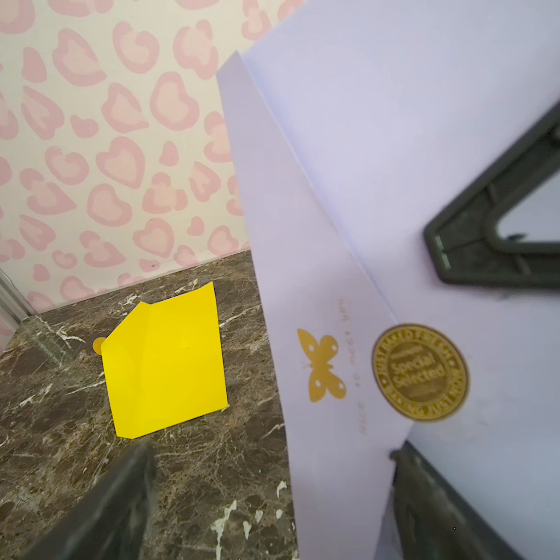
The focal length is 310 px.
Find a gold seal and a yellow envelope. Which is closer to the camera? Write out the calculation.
Gold seal: pixel (420, 368), depth ≈ 8.0 cm
Yellow envelope: pixel (162, 351), depth ≈ 43.2 cm
Comparison: 8.0 < 43.2
Closer: gold seal
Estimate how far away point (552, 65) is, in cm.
6.6
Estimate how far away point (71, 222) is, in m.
0.528
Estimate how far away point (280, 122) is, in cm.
10.5
